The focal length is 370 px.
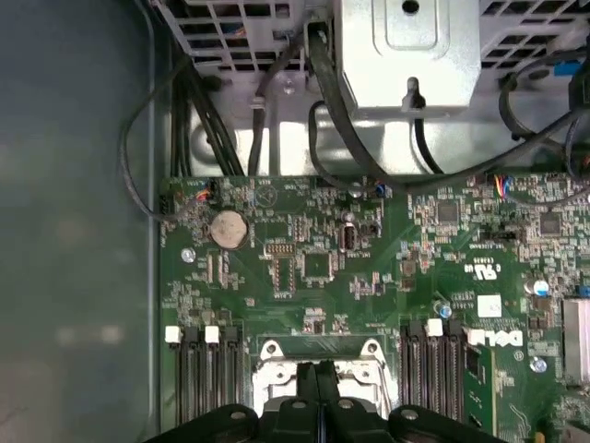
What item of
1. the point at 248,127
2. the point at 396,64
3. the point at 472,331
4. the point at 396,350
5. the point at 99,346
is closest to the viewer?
the point at 396,64

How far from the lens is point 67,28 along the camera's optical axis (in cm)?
13.1

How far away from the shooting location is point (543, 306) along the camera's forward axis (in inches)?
8.03

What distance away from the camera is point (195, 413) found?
0.205 m

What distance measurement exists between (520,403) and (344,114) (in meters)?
0.193

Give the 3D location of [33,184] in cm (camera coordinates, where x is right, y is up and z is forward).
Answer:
(-8.1, 1.3, 11.3)

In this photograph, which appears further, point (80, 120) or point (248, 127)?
point (248, 127)

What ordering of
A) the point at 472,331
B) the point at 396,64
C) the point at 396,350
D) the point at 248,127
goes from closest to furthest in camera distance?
the point at 396,64 < the point at 472,331 < the point at 396,350 < the point at 248,127

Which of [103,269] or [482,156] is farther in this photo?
[482,156]

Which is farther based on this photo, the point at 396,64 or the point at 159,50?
the point at 159,50

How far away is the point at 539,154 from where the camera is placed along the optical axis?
221 mm

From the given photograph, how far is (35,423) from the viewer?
0.368 feet

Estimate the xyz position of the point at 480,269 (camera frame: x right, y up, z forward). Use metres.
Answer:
(0.107, -0.024, 0.209)

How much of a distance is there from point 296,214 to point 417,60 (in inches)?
4.19

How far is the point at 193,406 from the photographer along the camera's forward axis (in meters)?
0.205

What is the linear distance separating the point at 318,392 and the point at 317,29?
0.467 ft

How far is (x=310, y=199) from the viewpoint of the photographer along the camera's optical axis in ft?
0.694

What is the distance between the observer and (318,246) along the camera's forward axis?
0.690 ft

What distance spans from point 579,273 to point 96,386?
255 millimetres

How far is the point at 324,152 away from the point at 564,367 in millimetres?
186

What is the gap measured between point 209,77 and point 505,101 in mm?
172

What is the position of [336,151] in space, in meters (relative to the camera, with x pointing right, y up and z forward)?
(0.026, 0.046, 0.225)

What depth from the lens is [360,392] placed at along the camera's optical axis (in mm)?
200
